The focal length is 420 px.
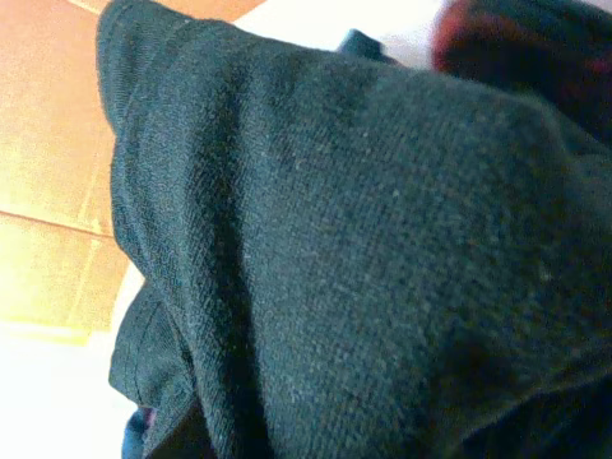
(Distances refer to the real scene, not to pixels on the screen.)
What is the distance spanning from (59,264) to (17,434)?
0.43 metres

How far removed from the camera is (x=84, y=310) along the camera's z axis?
0.86 m

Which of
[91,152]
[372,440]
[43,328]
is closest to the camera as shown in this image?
[372,440]

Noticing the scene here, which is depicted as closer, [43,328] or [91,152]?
[91,152]

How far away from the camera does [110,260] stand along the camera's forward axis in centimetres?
83.7

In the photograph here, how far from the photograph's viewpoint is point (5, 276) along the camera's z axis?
2.530 feet

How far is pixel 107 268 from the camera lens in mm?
842

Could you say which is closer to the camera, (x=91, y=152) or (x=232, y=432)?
(x=232, y=432)

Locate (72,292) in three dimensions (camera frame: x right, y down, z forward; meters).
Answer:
(-0.483, 0.130, 0.833)

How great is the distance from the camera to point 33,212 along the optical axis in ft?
2.46

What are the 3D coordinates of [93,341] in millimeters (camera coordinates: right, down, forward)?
(-467, 245, 890)

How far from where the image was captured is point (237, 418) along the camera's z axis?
0.212ft

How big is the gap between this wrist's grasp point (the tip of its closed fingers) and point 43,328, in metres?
0.94

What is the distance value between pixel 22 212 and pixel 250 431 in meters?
0.86

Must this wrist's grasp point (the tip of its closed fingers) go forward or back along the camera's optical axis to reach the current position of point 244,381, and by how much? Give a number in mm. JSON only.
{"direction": "back", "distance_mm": 28}

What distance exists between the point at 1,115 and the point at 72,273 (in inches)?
12.55

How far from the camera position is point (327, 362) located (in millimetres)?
63

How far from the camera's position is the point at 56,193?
2.471 ft

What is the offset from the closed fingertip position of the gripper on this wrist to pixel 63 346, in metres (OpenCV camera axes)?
(-0.520, 0.217, 0.774)

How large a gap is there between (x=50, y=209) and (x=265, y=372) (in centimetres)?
84.2

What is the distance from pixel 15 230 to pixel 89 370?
0.36 meters

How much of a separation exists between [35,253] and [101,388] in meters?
0.36

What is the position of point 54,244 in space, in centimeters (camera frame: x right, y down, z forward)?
(-49.1, 2.9, 78.5)

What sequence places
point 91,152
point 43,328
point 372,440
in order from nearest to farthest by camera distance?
point 372,440 < point 91,152 < point 43,328

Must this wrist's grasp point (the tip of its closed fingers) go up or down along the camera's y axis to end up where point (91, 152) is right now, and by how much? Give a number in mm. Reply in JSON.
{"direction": "up", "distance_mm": 178}

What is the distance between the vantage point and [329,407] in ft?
0.20
